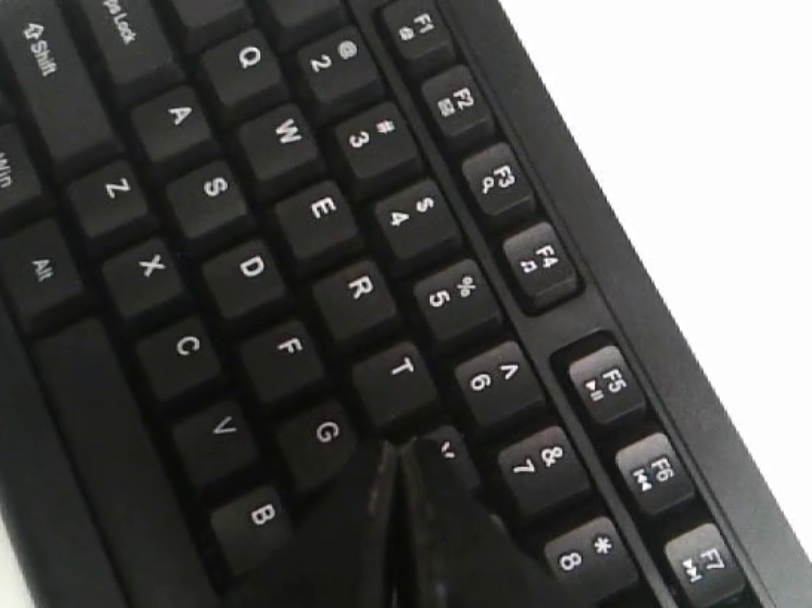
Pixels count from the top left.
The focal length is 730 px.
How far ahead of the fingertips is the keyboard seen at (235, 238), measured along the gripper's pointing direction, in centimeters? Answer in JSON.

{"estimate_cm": 5.3}

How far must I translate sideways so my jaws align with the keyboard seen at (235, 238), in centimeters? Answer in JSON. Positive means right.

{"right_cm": -3.4}

